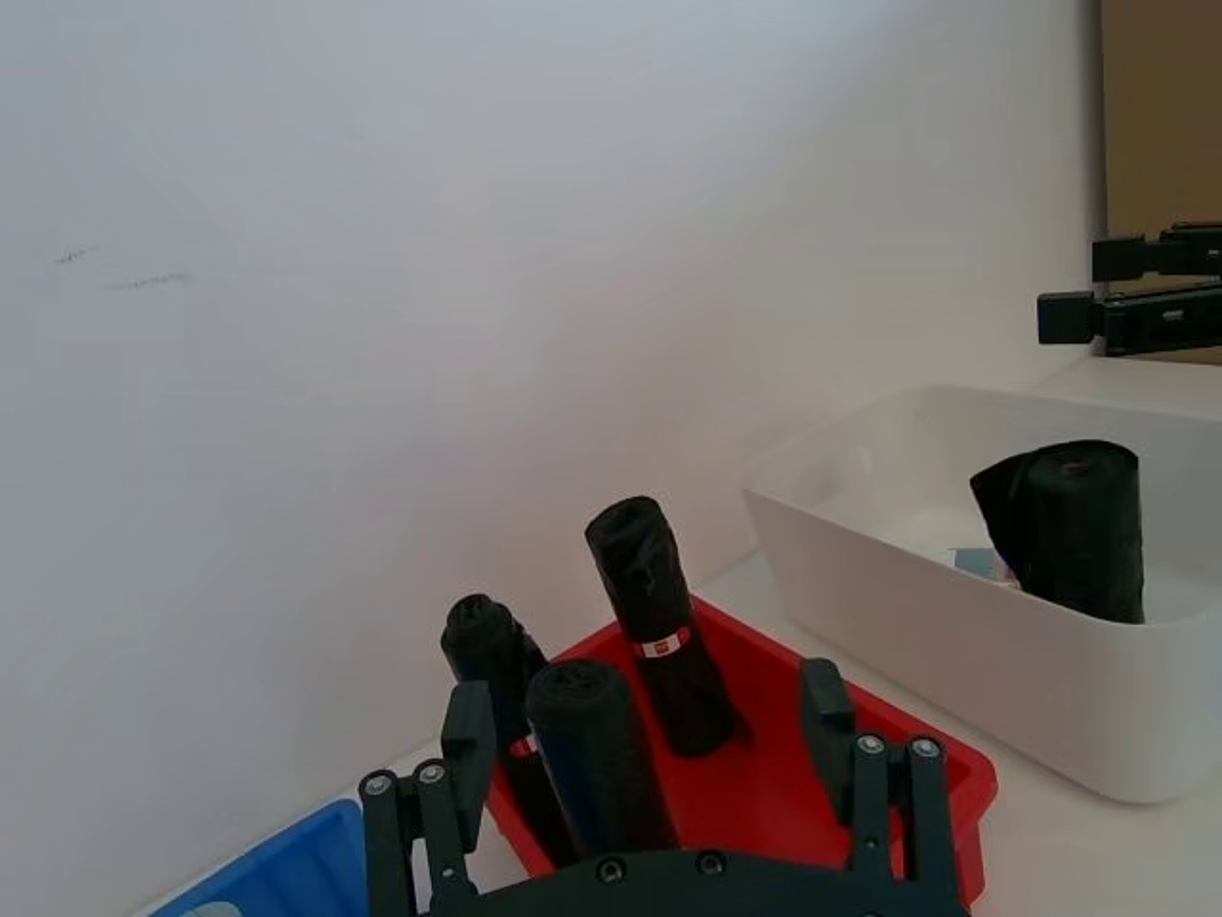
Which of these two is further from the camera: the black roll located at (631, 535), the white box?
Comparing the black roll located at (631, 535) with the white box, the object at greater depth is the white box.

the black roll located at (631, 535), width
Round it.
In reality, the black roll located at (631, 535) is 4 centimetres wide.

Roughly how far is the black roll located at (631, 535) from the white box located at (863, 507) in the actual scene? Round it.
The direct distance between the black roll located at (631, 535) and the white box located at (863, 507) works out to 28 centimetres.

